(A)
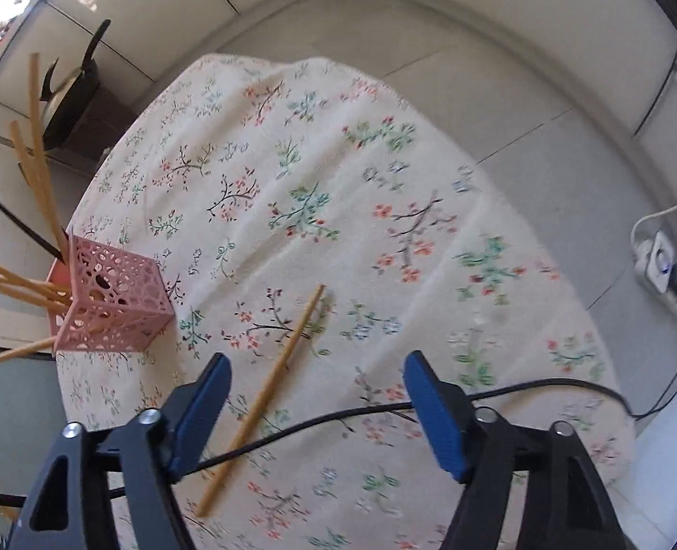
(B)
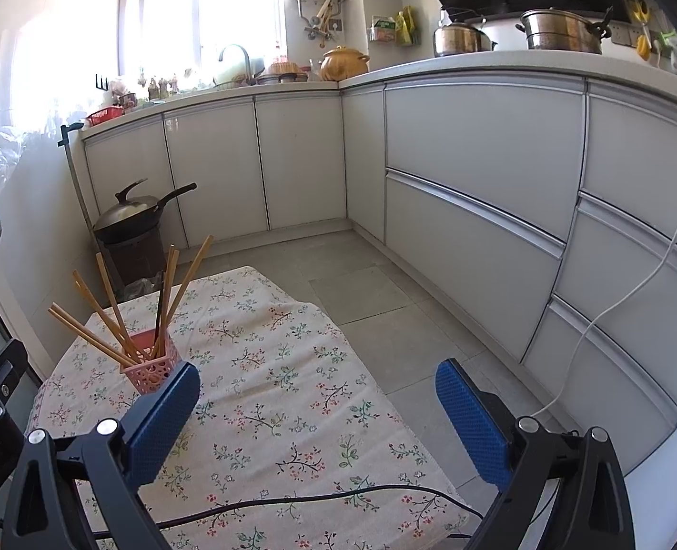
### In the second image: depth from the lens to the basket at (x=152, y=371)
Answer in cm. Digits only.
31.2

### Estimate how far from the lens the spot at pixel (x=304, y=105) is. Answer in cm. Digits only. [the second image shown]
116.3

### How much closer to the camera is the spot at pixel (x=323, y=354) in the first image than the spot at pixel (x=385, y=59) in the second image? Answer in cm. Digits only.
117.9

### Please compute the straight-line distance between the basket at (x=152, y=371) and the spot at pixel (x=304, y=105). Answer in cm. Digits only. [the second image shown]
123.8

